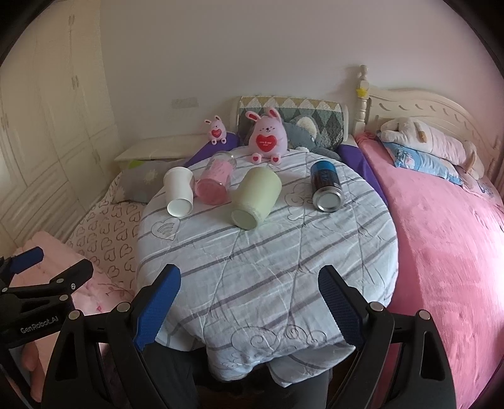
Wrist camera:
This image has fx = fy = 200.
### Rotate this picture by 180°. Which side is the white paper cup near 180,192 on relative to the pale green cup near 257,198, left or right?
right

### If the pink plush rabbit drifted to the left in the image and the white paper cup near 180,192 didn't move, would the two get closer horizontally?
yes

### If this were one lens of a stereo pair, which would show the larger disparity between left and right images: the pale green cup near 257,198 or the pink plush rabbit?
the pale green cup

